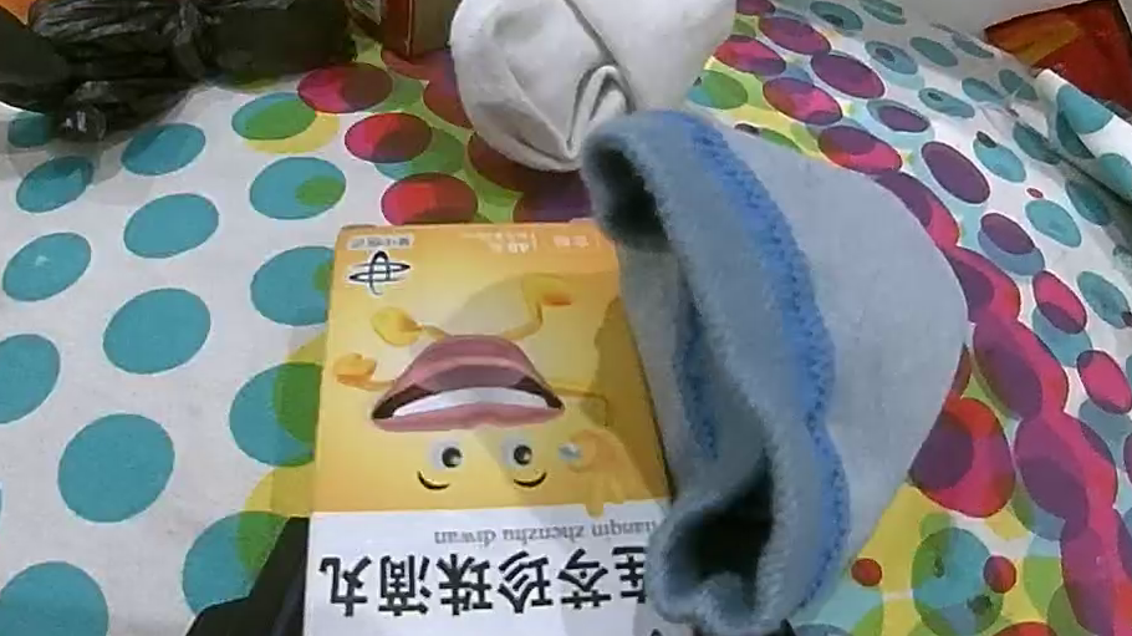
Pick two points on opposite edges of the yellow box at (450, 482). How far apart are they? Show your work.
Physical size ≈ 4.9 cm
Endpoints: (312, 485), (666, 479)
Size in the image = √((666 − 312)² + (485 − 479)²) = 354 px
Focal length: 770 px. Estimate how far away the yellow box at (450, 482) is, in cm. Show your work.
Distance = focal length × physical size / size in the image = 770 × 4.9 / 354 = 10.7 cm
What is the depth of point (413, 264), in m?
0.13
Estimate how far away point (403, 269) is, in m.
0.13
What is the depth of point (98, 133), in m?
0.18
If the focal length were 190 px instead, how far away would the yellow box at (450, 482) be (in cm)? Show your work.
Distance = focal length × physical size / size in the image = 190 × 4.9 / 354 = 2.6 cm
